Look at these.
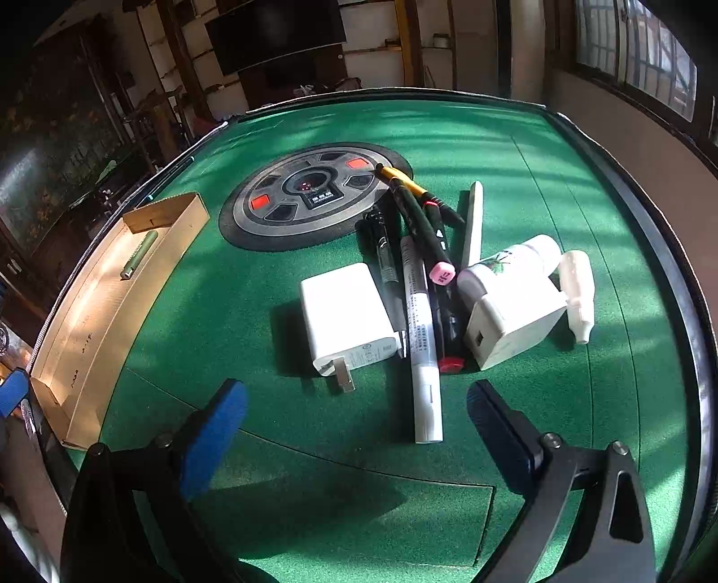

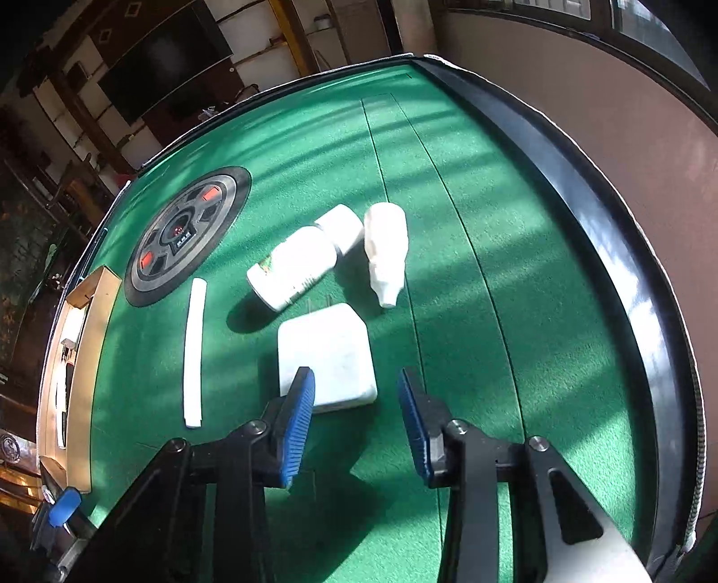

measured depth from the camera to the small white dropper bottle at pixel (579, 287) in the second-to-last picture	13.9 centimetres
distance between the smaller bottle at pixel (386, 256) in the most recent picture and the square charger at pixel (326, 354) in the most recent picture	6.6 centimetres
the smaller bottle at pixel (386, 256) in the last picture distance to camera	15.8 centimetres
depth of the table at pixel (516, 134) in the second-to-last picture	33.6 centimetres
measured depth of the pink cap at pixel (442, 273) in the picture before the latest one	15.7 centimetres
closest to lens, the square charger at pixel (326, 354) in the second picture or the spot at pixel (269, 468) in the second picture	the spot at pixel (269, 468) in the second picture
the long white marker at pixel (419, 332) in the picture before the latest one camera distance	15.1 centimetres
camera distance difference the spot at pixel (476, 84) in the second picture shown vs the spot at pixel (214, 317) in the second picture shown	8.7 centimetres
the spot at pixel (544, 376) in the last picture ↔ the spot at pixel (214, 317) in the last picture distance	23.3 centimetres
